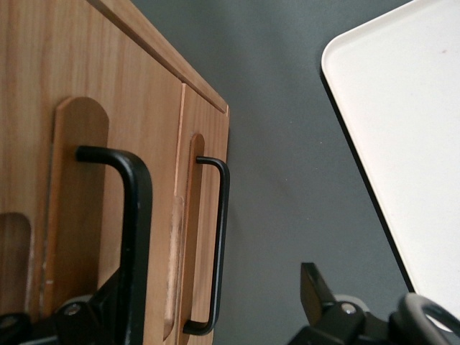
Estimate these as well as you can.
Question: How far is the handle at 192,327 in front of your fingers, counting only the direction they point? Give it in mm.
Answer: 94

Question: The handle at 192,327: how far above or below the gripper axis, as the wrist camera sees it? Give it in mm. Positive means down.
Answer: +107

Question: How far left or right of the fingertips is the handle at 192,327? Give it in mm. Positive means right.
Answer: -30

